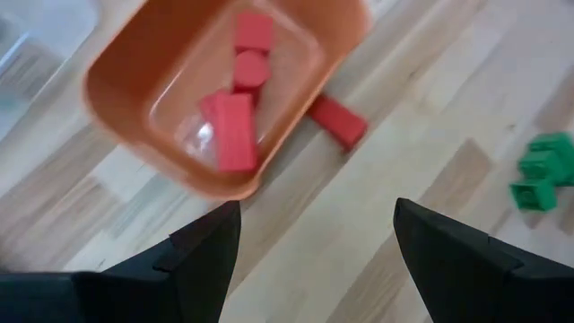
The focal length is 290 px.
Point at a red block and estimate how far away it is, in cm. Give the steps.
Position in the image: (342, 122)
Edge pixels: (328, 131), (347, 109)
Apparent span = √((347 − 328)² + (131 − 109)²) = 29 px
Real span ≈ 3.0 cm
Depth = focal length × real span ÷ apparent span = 290 × 3.0 ÷ 29 = 30.0 cm
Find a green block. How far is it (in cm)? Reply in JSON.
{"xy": [533, 191], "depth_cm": 31.4}
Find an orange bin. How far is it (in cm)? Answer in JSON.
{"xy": [164, 64], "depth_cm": 26.8}
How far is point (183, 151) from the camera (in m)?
0.280
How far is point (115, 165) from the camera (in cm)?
27.4
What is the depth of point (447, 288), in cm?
7.6
